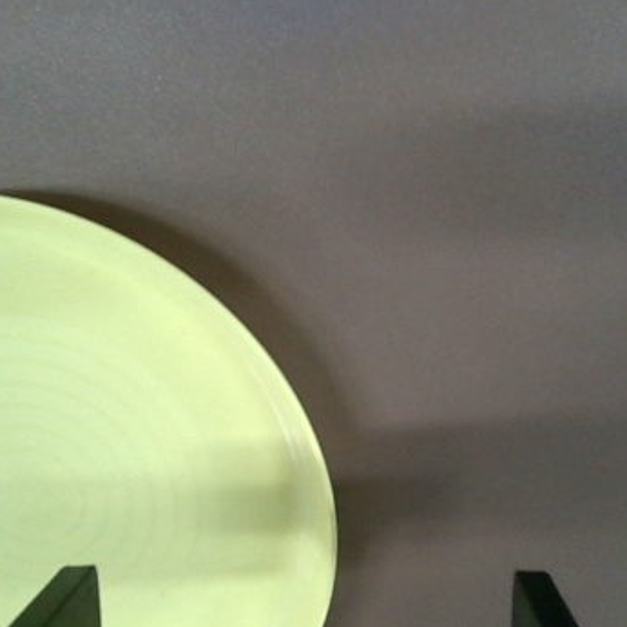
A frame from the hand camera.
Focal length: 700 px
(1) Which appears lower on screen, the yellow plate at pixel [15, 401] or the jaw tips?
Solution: The jaw tips.
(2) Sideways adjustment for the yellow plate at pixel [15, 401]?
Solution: 0.083 m to the left.
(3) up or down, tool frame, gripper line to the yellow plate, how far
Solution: 0.037 m up.
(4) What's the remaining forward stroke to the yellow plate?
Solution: 0.033 m.
